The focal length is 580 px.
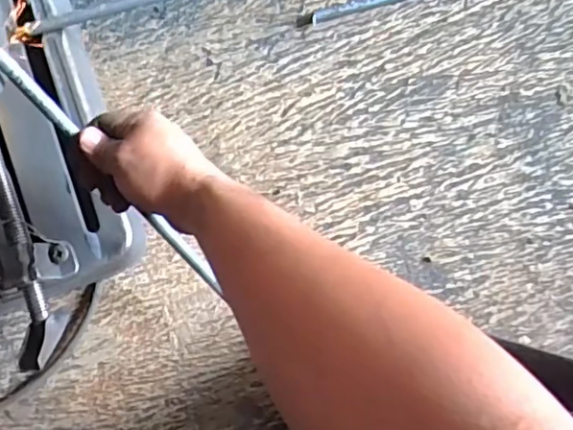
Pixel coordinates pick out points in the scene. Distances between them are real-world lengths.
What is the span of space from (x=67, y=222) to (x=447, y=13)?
1.498ft

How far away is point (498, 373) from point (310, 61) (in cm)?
45.6

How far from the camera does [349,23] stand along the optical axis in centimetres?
64.3

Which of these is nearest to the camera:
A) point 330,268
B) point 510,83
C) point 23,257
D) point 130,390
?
point 330,268

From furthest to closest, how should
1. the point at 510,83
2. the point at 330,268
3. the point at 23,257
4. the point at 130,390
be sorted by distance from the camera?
the point at 510,83 > the point at 130,390 > the point at 23,257 > the point at 330,268

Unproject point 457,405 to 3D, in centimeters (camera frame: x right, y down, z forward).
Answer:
(6.3, 7.2, 23.3)

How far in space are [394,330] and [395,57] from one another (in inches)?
17.63

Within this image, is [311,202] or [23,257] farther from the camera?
[311,202]

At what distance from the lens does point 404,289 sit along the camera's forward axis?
285mm

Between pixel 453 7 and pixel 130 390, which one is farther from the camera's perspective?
pixel 453 7

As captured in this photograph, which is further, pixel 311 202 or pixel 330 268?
pixel 311 202

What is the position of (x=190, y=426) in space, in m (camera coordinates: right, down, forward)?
(-0.096, 0.210, 0.576)

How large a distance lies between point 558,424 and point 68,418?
0.475m

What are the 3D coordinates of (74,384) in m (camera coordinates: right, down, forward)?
(-0.212, 0.170, 0.566)

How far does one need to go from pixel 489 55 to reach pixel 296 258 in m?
0.450

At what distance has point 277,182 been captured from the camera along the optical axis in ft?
2.014

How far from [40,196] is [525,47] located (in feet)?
1.734

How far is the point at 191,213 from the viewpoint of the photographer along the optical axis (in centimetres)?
37.7

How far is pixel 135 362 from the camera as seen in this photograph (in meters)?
0.576

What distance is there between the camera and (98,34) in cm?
60.5

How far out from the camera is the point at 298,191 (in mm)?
615

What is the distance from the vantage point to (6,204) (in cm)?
47.8

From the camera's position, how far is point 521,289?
2.065ft
